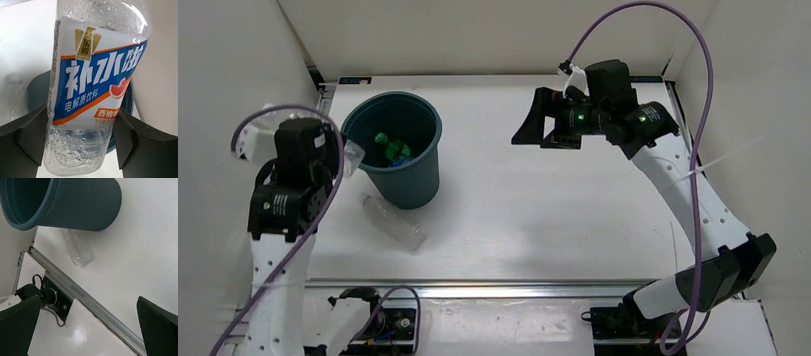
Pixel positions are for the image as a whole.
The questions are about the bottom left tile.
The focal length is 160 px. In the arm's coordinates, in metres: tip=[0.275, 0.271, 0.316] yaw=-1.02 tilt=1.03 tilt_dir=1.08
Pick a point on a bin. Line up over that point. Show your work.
Bin: pixel (82, 203)
Going straight down, the gripper lands at: (174, 282)
Offset right in the picture ≈ -0.144 m
Offset up in the picture ≈ 0.166 m
Picture right, in the arm's axes = (cos(yaw), sin(yaw)) = (cos(-1.02), sin(-1.02)) = (0.523, -0.852)
Picture up, in the arm's axes = (-sin(yaw), cos(yaw)) = (0.852, 0.523)
Move = offset right × picture right + offset up × picture up = -0.144 × (0.523, -0.852) + 0.166 × (0.852, 0.523) = (0.066, 0.210) m
Goal = tip + move = (0.275, 0.271) + (0.066, 0.210) = (0.341, 0.481) m
Length of the move = √(0.066² + 0.210²) = 0.220 m
Already lined up (within 0.02 m)? 0.220 ≥ 0.02, so no
